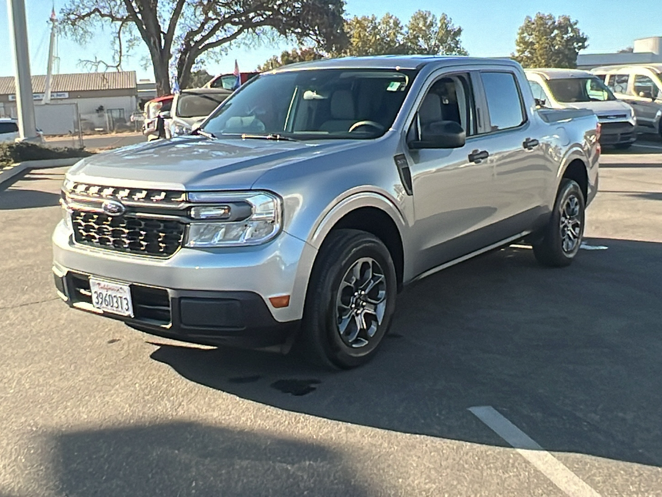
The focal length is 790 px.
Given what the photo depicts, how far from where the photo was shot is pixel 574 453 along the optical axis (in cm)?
361

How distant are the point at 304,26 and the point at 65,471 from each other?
104 ft

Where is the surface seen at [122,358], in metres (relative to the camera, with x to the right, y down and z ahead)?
(-1.28, 0.68, 4.80)

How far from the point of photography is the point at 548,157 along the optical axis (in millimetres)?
6611

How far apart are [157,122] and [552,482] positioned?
536cm

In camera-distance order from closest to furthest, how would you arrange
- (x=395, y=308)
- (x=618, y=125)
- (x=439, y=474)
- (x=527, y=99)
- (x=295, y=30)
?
(x=439, y=474)
(x=395, y=308)
(x=527, y=99)
(x=618, y=125)
(x=295, y=30)

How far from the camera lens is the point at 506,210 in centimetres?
606

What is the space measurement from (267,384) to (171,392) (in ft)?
1.76

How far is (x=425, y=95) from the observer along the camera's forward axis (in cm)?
530

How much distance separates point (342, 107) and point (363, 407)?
2160 millimetres

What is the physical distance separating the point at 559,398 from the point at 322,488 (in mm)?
1580

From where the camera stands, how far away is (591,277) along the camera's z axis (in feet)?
22.3

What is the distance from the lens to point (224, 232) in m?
4.00

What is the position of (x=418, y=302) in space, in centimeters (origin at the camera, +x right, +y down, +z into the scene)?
(67, 42, 603)

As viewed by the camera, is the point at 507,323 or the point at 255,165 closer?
the point at 255,165

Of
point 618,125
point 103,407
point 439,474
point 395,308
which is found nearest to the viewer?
point 439,474

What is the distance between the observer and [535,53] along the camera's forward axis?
7536 cm

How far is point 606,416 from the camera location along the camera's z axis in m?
4.00

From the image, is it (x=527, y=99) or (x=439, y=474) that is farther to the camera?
(x=527, y=99)

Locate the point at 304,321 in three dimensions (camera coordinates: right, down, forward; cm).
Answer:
(-14, 39, 425)

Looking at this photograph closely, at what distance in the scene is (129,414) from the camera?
398 centimetres

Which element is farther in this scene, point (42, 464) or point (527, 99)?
point (527, 99)

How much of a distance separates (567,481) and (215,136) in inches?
129
